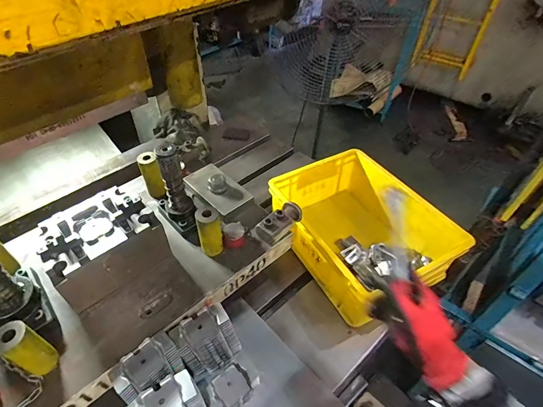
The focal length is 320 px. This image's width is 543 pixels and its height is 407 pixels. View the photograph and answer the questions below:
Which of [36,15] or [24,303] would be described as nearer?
[36,15]

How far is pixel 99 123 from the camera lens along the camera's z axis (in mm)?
1177

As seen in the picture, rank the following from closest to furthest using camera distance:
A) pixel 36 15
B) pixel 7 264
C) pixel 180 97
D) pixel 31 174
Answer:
1. pixel 36 15
2. pixel 180 97
3. pixel 7 264
4. pixel 31 174

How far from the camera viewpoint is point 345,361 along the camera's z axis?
59.7 cm

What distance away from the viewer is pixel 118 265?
0.53 metres

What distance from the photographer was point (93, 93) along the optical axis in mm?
304

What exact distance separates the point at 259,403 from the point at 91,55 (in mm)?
567

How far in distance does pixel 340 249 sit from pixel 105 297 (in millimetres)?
512

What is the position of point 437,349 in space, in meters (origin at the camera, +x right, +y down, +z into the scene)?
(0.198, 0.176, 0.410)

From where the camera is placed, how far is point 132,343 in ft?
1.52

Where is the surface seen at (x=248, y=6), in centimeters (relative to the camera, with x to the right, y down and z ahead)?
(-2.7, -21.5, 35.1)

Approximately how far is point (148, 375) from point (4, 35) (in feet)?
1.47

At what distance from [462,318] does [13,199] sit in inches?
56.93

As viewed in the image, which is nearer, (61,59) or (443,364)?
(61,59)

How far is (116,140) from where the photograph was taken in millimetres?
1226

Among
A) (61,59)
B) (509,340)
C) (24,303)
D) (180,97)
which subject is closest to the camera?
(61,59)

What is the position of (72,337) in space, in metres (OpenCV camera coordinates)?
(-0.310, 0.209, 0.471)

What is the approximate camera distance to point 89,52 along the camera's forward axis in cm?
27.8

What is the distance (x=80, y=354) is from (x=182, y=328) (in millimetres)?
152

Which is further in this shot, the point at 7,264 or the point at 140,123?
the point at 140,123

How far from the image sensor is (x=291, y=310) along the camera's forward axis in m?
0.65

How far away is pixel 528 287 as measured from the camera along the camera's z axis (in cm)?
79.6

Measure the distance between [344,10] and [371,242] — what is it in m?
1.12
